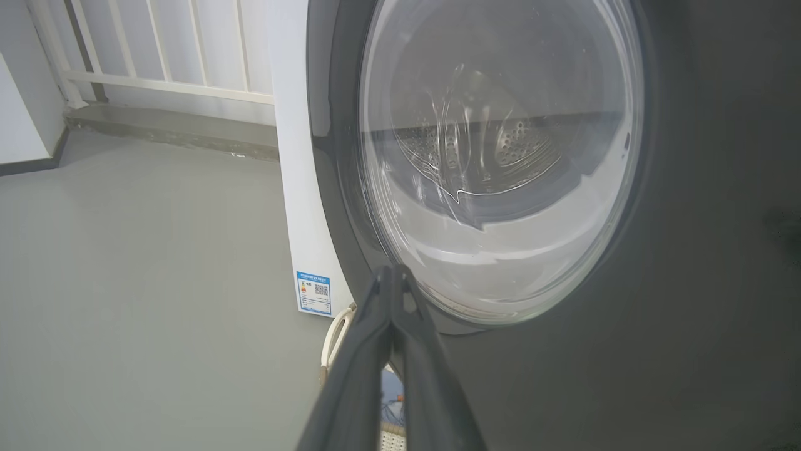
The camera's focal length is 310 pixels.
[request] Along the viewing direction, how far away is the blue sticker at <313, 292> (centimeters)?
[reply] 60.4 centimeters
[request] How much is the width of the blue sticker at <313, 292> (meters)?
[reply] 0.070 meters
